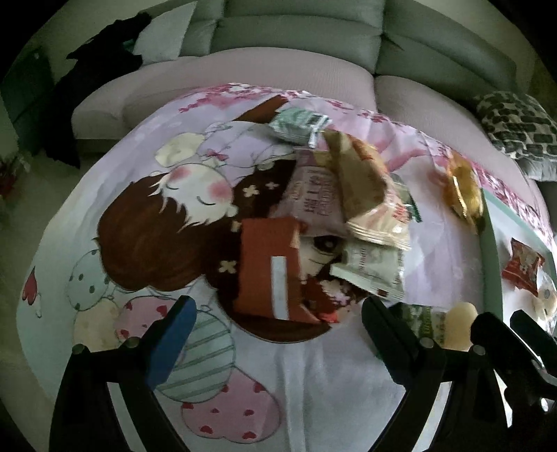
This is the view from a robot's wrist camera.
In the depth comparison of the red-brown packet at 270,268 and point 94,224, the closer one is the red-brown packet at 270,268.
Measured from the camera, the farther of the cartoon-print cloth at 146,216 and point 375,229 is the cartoon-print cloth at 146,216.
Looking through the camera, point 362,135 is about twenty-five centimetres away.
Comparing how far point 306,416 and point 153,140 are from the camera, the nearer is point 306,416.
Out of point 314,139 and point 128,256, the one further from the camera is point 314,139.
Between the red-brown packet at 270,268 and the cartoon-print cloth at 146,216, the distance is thirteen centimetres.
